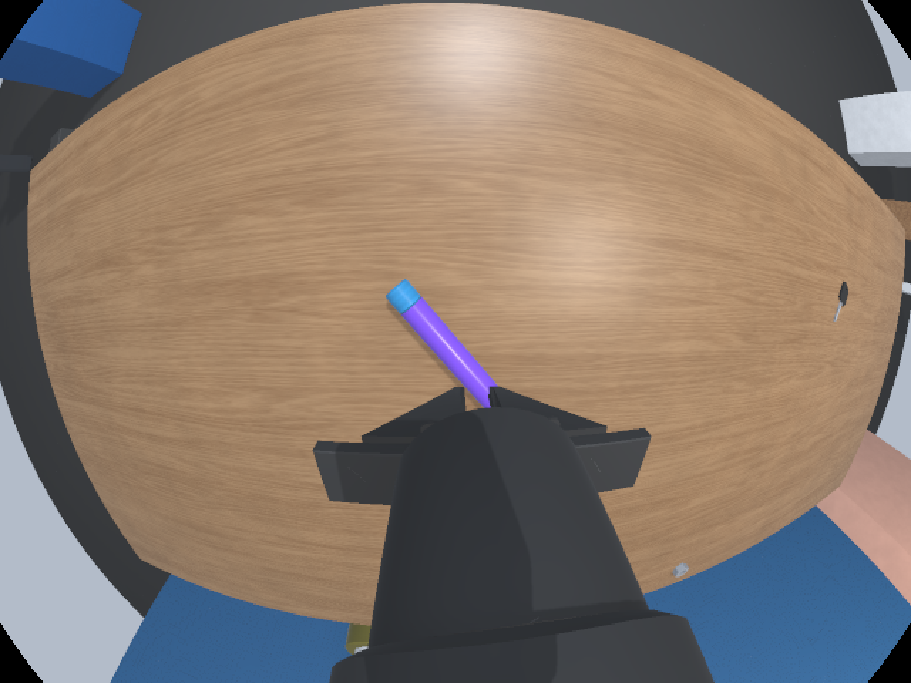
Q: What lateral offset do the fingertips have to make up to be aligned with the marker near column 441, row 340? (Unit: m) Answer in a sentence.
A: The side offset from the fingertips to the marker near column 441, row 340 works out to 0.016 m left.
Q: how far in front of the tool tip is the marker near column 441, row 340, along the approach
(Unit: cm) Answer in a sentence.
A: Ignoring sideways offset, the marker near column 441, row 340 is ahead of the fingertips along the gripper's axis by 4.1 cm.
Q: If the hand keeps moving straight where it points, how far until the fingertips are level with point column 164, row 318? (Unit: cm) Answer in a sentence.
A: Along the tool axis, point column 164, row 318 sits beyond the tool tip by 5.1 cm.
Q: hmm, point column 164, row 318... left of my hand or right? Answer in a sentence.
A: Point column 164, row 318 lies to the gripper's left.
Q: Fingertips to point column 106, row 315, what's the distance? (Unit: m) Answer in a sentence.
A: The straight-line distance between the gripper tips and point column 106, row 315 is 0.326 m.
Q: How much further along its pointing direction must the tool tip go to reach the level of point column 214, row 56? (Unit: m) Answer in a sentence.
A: The gripper's remaining advance to be level with point column 214, row 56 is 0.065 m.
